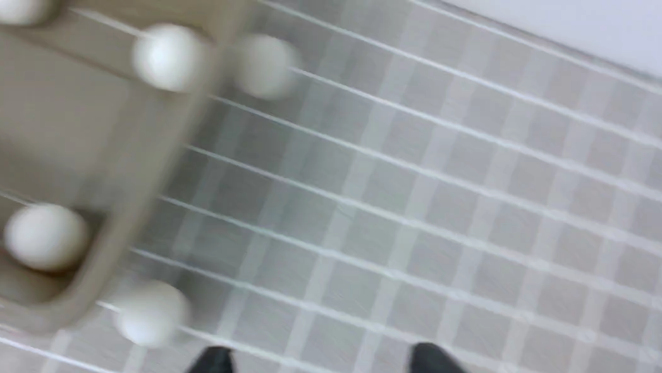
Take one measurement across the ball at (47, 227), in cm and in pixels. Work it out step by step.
Physical size: about 4.1 cm
Edges: (47, 204), (47, 271)
Size in the image = 271 - 204 = 67 px
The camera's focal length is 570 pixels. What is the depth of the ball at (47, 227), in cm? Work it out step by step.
Distance = focal length * physical size / size in the image = 570 * 4.1 / 67 = 34.9 cm
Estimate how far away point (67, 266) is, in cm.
35.6
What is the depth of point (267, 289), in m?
0.386
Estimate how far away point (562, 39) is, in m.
0.424
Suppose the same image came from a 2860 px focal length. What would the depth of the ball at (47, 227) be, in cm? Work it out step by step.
Distance = focal length * physical size / size in the image = 2860 * 4.1 / 67 = 175.0 cm
